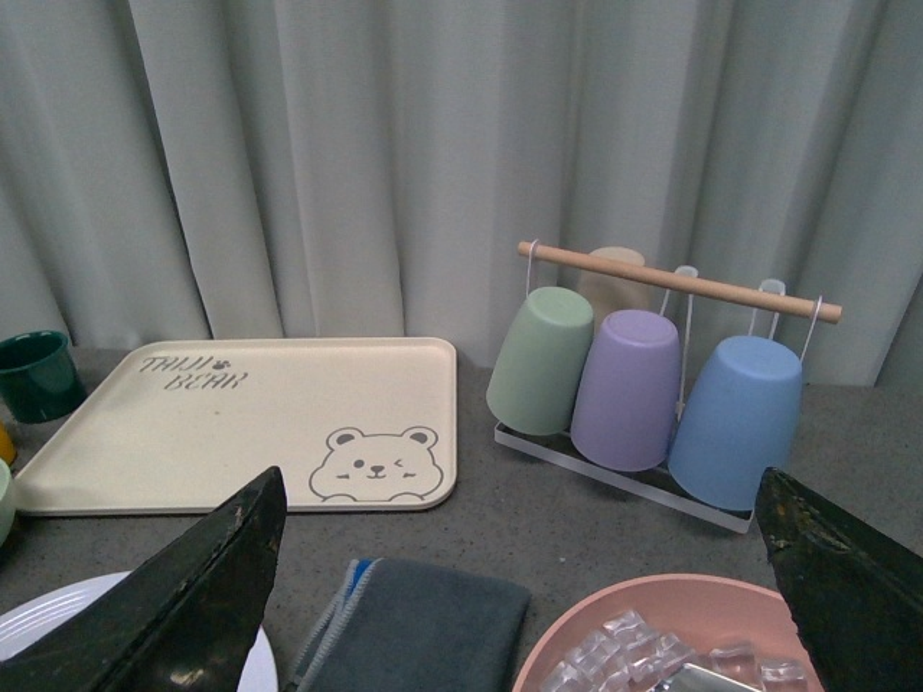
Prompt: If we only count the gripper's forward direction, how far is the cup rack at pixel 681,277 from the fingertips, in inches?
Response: Around 14.1in

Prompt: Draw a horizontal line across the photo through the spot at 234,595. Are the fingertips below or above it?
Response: Above

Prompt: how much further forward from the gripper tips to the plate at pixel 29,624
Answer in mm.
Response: Around 144mm

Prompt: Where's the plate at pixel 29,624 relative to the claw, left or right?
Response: Left

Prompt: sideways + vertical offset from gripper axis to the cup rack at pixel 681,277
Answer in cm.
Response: Right by 16.8cm, down by 11.0cm

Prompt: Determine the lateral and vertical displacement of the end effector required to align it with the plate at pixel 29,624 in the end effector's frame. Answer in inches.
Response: Left by 10.9in, down by 9.9in

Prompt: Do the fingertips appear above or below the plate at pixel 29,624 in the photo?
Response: Above

